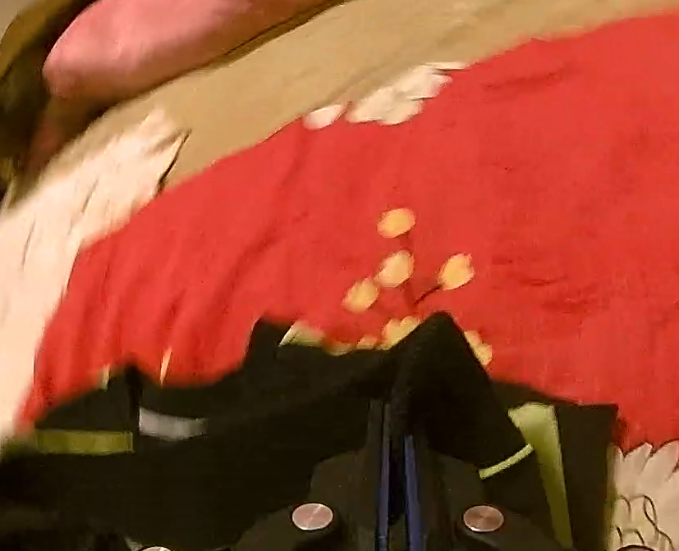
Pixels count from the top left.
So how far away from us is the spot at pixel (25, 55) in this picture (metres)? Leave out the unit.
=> 0.758
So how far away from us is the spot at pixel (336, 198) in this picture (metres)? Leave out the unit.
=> 0.296
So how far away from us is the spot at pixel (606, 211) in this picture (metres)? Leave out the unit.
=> 0.201
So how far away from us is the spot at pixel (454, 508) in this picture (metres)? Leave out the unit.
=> 0.080
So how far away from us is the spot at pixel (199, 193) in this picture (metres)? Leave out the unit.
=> 0.387
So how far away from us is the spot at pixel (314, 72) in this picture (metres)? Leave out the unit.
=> 0.447
